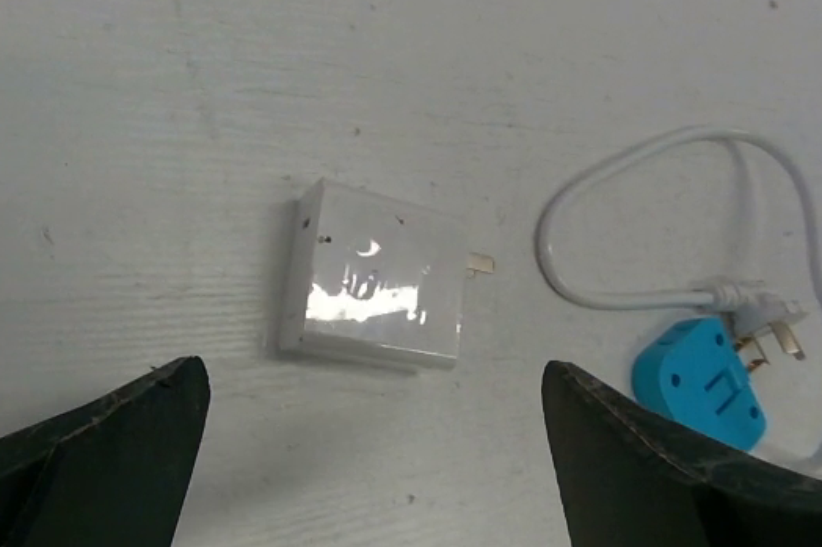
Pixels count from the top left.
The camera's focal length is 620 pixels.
Teleop here, how wide is the white adapter at <377, 275> so I can set the jaws? [millimeters] Number only.

58

How far from the camera would you say the white adapter at <377, 275> is? [millimeters] Number only.

199

